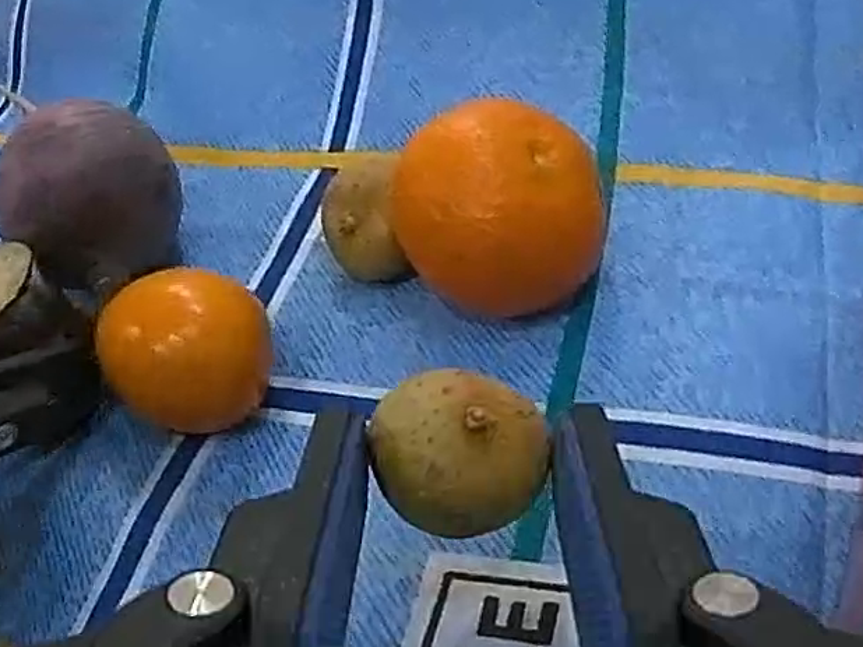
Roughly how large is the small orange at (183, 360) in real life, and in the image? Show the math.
Actual span ≈ 3.6 cm
Endpoints: (183, 267), (183, 435)
Span in the image = 435 - 267 = 168 px
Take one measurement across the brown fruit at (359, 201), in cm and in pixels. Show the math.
Actual span ≈ 3.4 cm
Endpoints: (353, 151), (371, 284)
Span in the image = sqrt((371 - 353)^2 + (284 - 151)^2) = 134 px
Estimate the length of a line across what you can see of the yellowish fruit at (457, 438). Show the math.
Actual span ≈ 2.5 cm
Endpoints: (444, 369), (477, 536)
Span in the image = sqrt((477 - 444)^2 + (536 - 369)^2) = 170 px
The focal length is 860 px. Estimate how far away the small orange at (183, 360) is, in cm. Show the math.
Depth = focal length * actual span / span in the image = 860 * 3.6 / 168 = 18.4 cm
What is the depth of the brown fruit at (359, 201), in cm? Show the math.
Depth = focal length * actual span / span in the image = 860 * 3.4 / 134 = 21.8 cm
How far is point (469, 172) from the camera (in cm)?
17.7
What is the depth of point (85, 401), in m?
0.18
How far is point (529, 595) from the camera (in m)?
0.14
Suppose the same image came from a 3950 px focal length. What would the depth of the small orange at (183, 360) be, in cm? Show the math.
Depth = focal length * actual span / span in the image = 3950 * 3.6 / 168 = 84.6 cm
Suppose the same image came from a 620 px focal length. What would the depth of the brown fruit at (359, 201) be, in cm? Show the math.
Depth = focal length * actual span / span in the image = 620 * 3.4 / 134 = 15.7 cm
